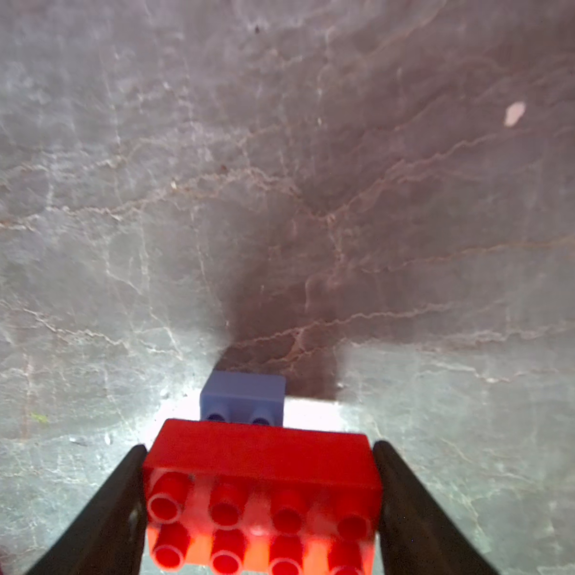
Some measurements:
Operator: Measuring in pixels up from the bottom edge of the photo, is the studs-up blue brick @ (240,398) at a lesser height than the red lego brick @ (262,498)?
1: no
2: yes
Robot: 1
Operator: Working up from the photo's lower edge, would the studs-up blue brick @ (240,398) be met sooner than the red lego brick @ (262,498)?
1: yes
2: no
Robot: 2
